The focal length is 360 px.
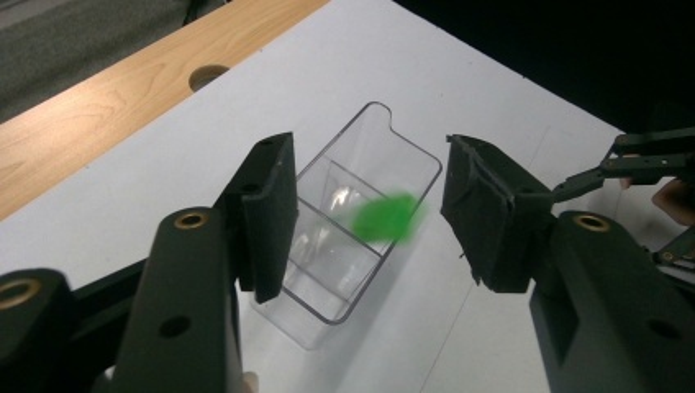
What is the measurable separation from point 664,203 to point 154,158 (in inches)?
16.99

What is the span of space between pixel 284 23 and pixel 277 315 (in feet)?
1.15

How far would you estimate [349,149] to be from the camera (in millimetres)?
236

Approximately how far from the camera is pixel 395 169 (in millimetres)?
248

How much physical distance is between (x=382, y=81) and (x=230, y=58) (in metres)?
0.17

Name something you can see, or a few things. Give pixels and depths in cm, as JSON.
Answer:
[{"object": "box", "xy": [394, 135], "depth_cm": 23.3}]

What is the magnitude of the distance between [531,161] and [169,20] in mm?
1310

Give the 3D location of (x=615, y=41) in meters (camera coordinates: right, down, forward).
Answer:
(0.366, -0.212, 0.482)

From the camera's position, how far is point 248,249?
0.09m

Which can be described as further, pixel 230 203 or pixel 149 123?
pixel 149 123

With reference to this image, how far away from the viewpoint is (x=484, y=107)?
1.295 ft

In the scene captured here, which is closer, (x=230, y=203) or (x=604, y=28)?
(x=230, y=203)

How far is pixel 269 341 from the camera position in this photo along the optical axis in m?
0.24

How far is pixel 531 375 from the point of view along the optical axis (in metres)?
0.26

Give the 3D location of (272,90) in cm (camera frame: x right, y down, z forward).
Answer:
(-7.4, -10.4, 35.0)

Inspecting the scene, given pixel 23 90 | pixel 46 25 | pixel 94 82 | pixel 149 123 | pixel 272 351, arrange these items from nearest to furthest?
pixel 272 351 < pixel 149 123 < pixel 94 82 < pixel 23 90 < pixel 46 25

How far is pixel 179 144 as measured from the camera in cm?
29.9

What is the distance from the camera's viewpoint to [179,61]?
1.223 feet
